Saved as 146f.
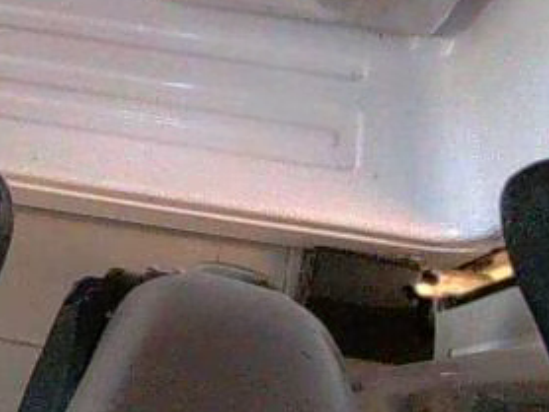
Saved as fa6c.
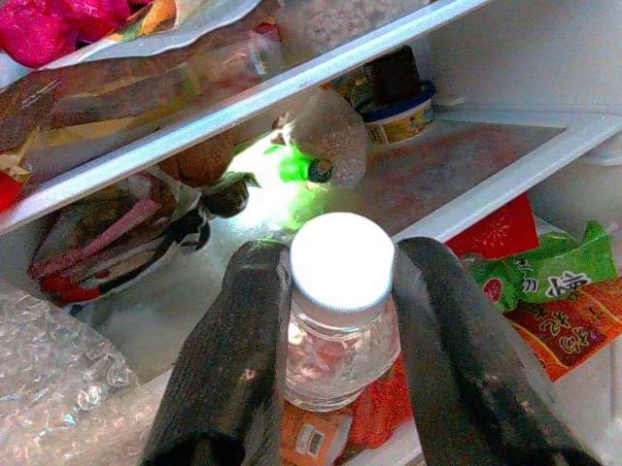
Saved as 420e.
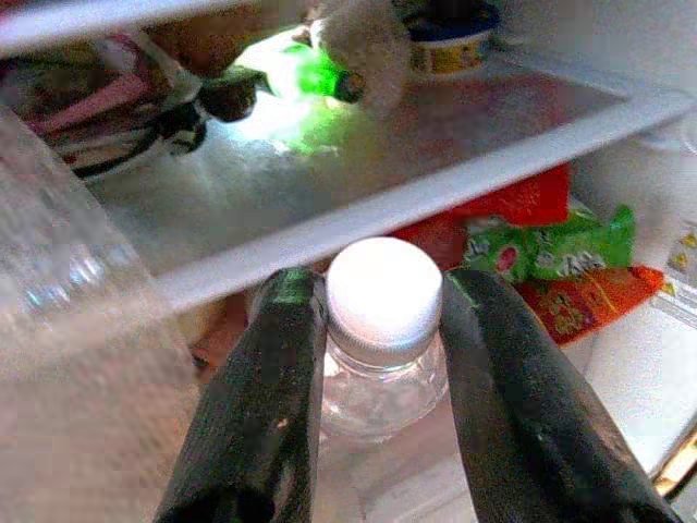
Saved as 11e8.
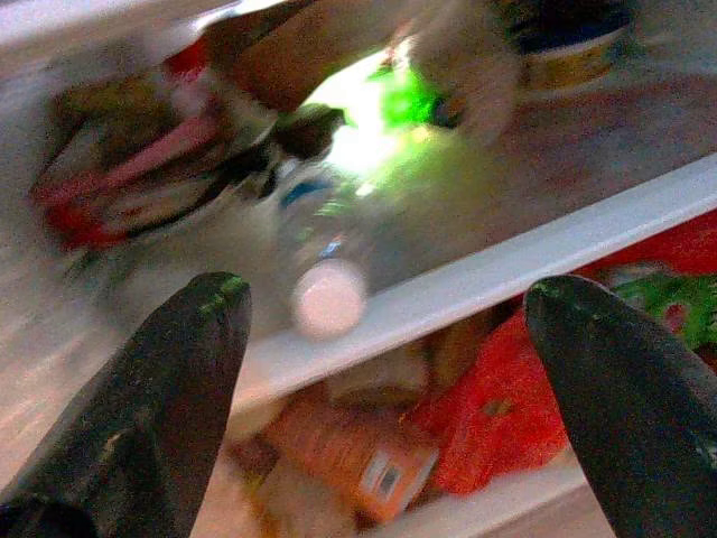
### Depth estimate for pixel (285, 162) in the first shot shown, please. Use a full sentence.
The z-distance from the camera to pixel (285, 162) in the first shot shown is 0.440 meters.

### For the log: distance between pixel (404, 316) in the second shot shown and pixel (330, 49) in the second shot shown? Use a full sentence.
The segment joining pixel (404, 316) in the second shot shown and pixel (330, 49) in the second shot shown has a length of 0.191 meters.

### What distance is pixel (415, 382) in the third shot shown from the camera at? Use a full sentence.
Relative to the camera, pixel (415, 382) in the third shot shown sits at a depth of 0.112 meters.

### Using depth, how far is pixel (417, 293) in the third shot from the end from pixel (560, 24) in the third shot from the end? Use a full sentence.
Taking depth into account, pixel (417, 293) in the third shot from the end and pixel (560, 24) in the third shot from the end are 0.398 meters apart.

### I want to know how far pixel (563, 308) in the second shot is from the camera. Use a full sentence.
The camera is separated from pixel (563, 308) in the second shot by 0.403 meters.

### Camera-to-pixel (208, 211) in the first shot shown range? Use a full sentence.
The camera depth at pixel (208, 211) in the first shot shown is 0.439 meters.

